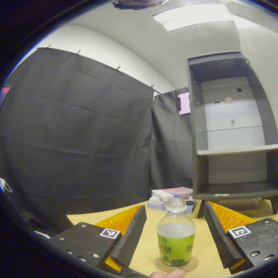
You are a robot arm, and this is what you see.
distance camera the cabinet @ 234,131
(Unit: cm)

57.8 cm

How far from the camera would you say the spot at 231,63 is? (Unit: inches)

18.5 in

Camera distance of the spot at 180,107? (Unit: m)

1.293 m

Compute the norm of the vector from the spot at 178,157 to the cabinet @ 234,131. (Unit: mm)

608 mm

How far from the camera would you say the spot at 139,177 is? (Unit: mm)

1166 mm

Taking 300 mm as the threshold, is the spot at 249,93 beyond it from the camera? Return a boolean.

True

